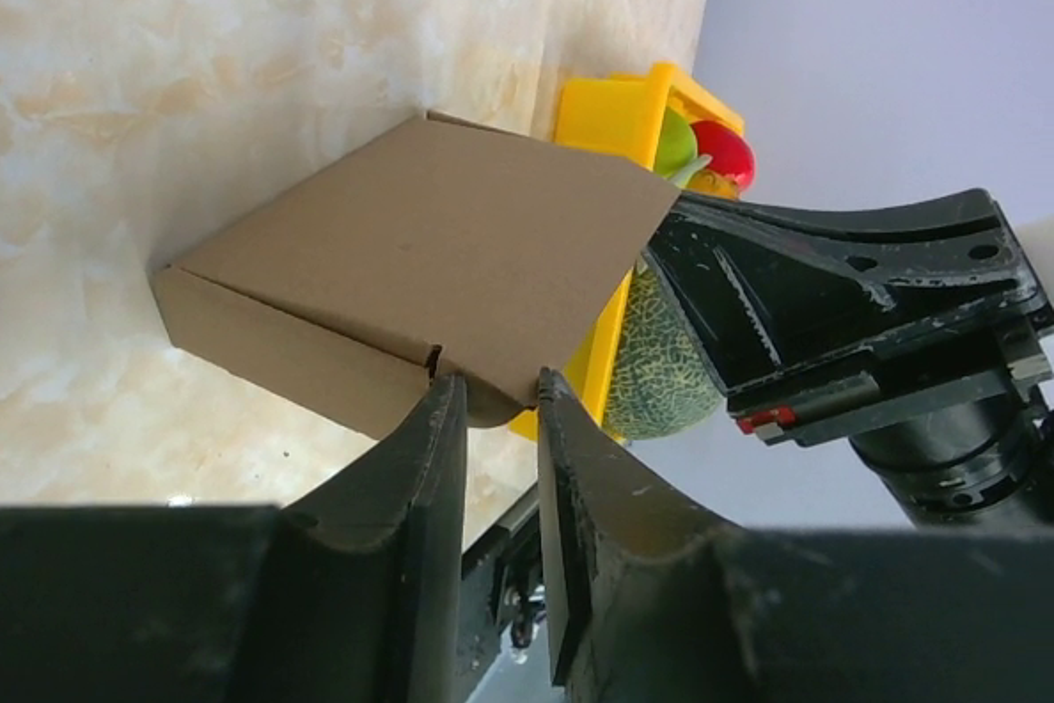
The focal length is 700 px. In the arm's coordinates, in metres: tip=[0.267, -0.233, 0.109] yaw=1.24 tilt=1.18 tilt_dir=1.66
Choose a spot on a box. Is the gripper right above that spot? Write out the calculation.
Box: at (460, 245)
Going straight down, the gripper lands at: (393, 360)
Gap right in the image ≈ 0.040 m
Gap up in the image ≈ 0.012 m
Image right, in the arm's axes = (cos(yaw), sin(yaw)) = (cos(1.24), sin(1.24)) = (0.325, 0.946)
Image up, in the arm's axes = (-sin(yaw), cos(yaw)) = (-0.946, 0.325)
Move = gap right × image right + gap up × image up = 0.040 × (0.325, 0.946) + 0.012 × (-0.946, 0.325) = (0.002, 0.042) m
Target = tip + move = (0.267, -0.233) + (0.002, 0.042) = (0.269, -0.191) m
Length of the move = √(0.002² + 0.042²) = 0.042 m
Lined up (within 0.02 m)? 0.042 ≥ 0.02, so no
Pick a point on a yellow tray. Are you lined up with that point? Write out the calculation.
Yellow tray: at (605, 116)
Going straight down, the gripper lands at: (393, 360)
Gap right in the image ≈ 0.266 m
Gap up in the image ≈ -0.003 m
Image right, in the arm's axes = (cos(yaw), sin(yaw)) = (cos(1.24), sin(1.24)) = (0.325, 0.946)
Image up, in the arm's axes = (-sin(yaw), cos(yaw)) = (-0.946, 0.325)
Move = gap right × image right + gap up × image up = 0.266 × (0.325, 0.946) + (-0.003) × (-0.946, 0.325) = (0.089, 0.251) m
Target = tip + move = (0.267, -0.233) + (0.089, 0.251) = (0.356, 0.018) m
Length of the move = √(0.089² + 0.251²) = 0.266 m
Lined up (within 0.02 m)? 0.266 ≥ 0.02, so no
